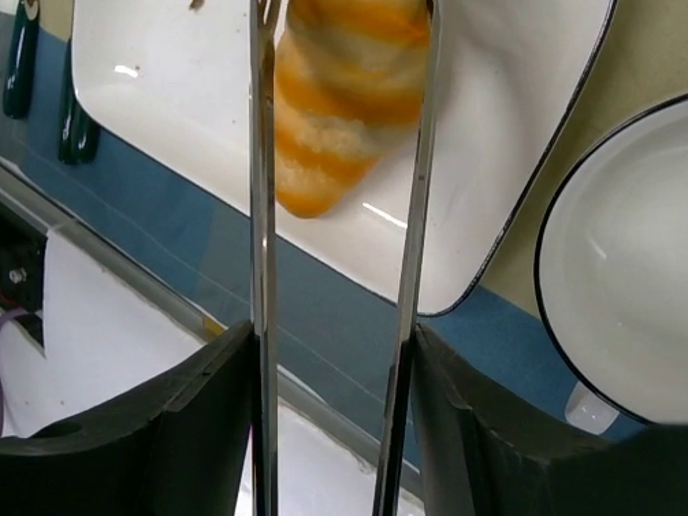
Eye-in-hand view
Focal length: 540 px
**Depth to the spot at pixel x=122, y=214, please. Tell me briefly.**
13.8 inches or so.

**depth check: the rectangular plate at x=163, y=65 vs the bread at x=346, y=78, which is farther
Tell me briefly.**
Farther: the rectangular plate

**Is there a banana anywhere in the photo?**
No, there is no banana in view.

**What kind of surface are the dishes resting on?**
A blue and tan surface

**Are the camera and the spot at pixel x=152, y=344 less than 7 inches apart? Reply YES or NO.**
NO

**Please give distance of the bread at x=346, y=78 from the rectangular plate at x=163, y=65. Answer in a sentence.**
It's about 5.7 inches.

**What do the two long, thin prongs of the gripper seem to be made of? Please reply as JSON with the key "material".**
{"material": "metal"}

